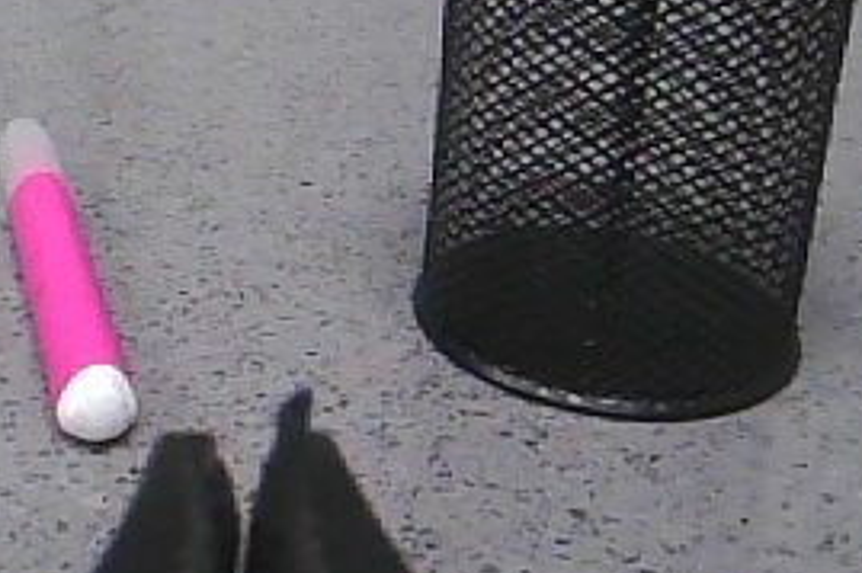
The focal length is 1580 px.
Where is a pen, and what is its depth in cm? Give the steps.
Location: (68, 286)
Opposite edges: (22, 290), (97, 273)
Size in pixels = √((97 - 22)² + (290 - 273)²) = 77 px
True size ≈ 1.7 cm
Distance from the camera = focal length · true size / size in pixels = 1580 · 1.7 / 77 = 34.9 cm
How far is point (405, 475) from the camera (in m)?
0.291
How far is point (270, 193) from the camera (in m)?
0.404
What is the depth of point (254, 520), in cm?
9.8
